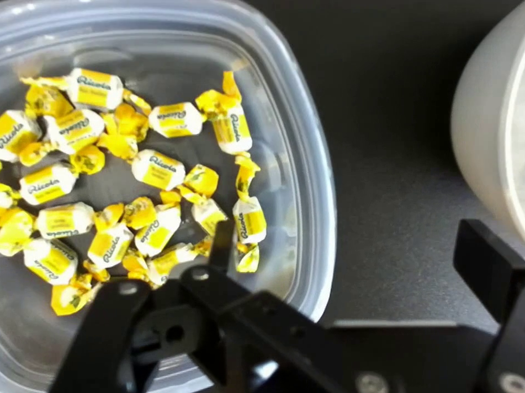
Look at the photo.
[request] What gripper opening do I need for the yellow-and-white candy at (64, 221) in mm? Use a full sentence.
[reply] The breadth of the yellow-and-white candy at (64, 221) is about 15 millimeters.
